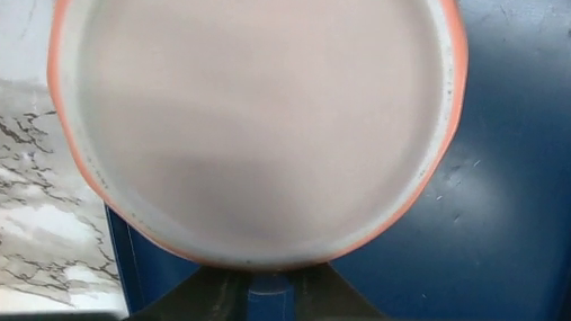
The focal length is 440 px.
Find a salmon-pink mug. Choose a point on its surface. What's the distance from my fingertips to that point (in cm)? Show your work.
Where the fingertips would meet: pixel (273, 237), depth ≈ 14.9 cm
Salmon-pink mug: pixel (258, 63), depth ≈ 8.5 cm
Forward = object depth - fingertip depth = 8.5 - 14.9 = -6.4 cm
Right of the fingertips ≈ 0.0 cm
Down from the fingertips ≈ -4.2 cm
Distance = √(forward² + right² + down²) = √((-6.4)² + 0.0² + (-4.2)²) = 7.7 cm
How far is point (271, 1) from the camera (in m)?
0.082
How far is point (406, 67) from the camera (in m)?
0.087
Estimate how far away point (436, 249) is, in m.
0.210
